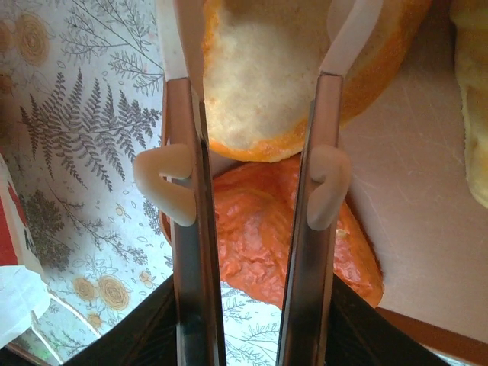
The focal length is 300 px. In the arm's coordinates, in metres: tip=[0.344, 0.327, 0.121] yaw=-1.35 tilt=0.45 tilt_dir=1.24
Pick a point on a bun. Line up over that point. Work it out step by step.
Bun: pixel (267, 84)
Where the gripper would land: (251, 285)
Error right in the image ≈ -0.011 m (measured parallel to the ground, though from here the point appears right of the landing spot)
Error up in the image ≈ 0.066 m
Image right, in the arm's axes = (cos(yaw), sin(yaw)) = (cos(-1.35), sin(-1.35)) = (0.219, -0.976)
Image up, in the arm's axes = (-sin(yaw), cos(yaw)) = (0.976, 0.219)
Move = error right × image right + error up × image up = -0.011 × (0.219, -0.976) + 0.066 × (0.976, 0.219) = (0.062, 0.025) m
New position = tip + move = (0.344, 0.327) + (0.062, 0.025) = (0.406, 0.352) m
Length of the move = √(0.062² + 0.025²) = 0.067 m
Lined up already (within 0.02 m)? 0.067 ≥ 0.02, so no
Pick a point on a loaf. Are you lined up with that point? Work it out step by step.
Loaf: pixel (267, 236)
Where the gripper would land: (251, 285)
Error right in the image ≈ -0.016 m (measured parallel to the ground, though from here the point appears right of the landing spot)
Error up in the image ≈ -0.010 m (measured parallel to the ground, though from here the point appears above the landing spot)
Image right, in the arm's axes = (cos(yaw), sin(yaw)) = (cos(-1.35), sin(-1.35)) = (0.219, -0.976)
Image up, in the arm's axes = (-sin(yaw), cos(yaw)) = (0.976, 0.219)
Move = error right × image right + error up × image up = -0.016 × (0.219, -0.976) + (-0.010) × (0.976, 0.219) = (-0.013, 0.013) m
New position = tip + move = (0.344, 0.327) + (-0.013, 0.013) = (0.331, 0.340) m
Length of the move = √((-0.013)² + 0.013²) = 0.018 m
Lined up (within 0.02 m)? 0.018 < 0.02, so yes
